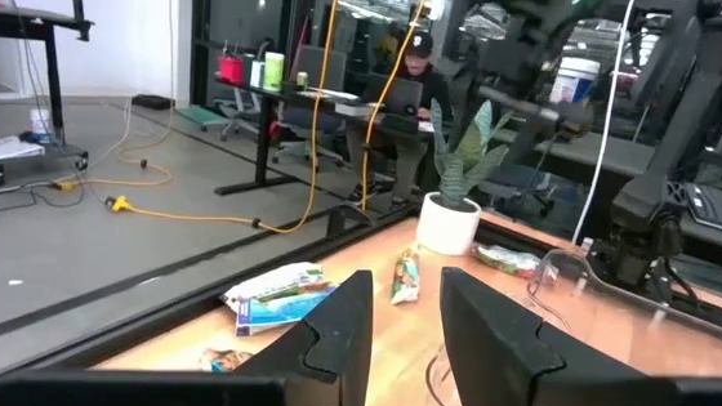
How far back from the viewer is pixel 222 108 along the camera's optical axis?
500.7 centimetres

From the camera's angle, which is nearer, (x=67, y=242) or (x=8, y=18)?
(x=67, y=242)

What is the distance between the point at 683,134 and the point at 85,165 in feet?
11.688

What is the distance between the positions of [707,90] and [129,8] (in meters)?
5.335

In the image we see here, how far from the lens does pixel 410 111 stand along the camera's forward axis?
255.7cm

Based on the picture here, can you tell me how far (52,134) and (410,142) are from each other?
2614 millimetres

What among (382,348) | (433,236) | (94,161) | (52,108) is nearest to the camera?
(382,348)

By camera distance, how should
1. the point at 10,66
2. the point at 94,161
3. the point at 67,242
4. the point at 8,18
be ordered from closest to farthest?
1. the point at 67,242
2. the point at 8,18
3. the point at 94,161
4. the point at 10,66

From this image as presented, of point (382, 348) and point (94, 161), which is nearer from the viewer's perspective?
point (382, 348)

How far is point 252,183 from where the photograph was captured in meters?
3.324

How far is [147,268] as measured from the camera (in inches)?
80.56

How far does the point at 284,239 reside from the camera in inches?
101.79

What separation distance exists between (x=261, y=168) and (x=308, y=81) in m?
0.805

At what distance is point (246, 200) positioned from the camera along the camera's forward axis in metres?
3.071

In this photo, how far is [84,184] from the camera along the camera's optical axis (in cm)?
282.4

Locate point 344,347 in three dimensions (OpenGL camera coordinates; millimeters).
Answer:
(-2, -22, -64)

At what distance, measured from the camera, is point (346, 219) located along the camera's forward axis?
2.290 feet

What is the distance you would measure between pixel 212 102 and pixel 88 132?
5.318 ft

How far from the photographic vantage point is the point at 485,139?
2.085 feet

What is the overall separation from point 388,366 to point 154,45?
5396 mm

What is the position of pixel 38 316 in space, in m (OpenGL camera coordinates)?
(-1.279, -0.450, -1.620)

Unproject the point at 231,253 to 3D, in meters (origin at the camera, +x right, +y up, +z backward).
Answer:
(-0.720, -0.280, -2.311)

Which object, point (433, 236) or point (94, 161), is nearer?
point (433, 236)
